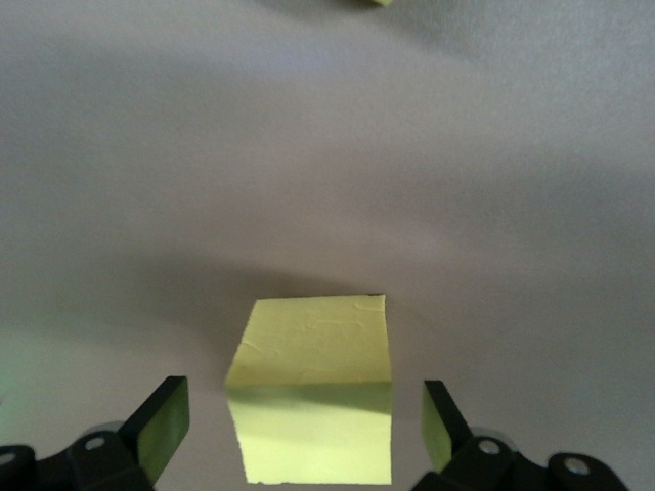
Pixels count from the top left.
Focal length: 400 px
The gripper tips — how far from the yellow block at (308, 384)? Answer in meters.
0.027 m from the fingertips.
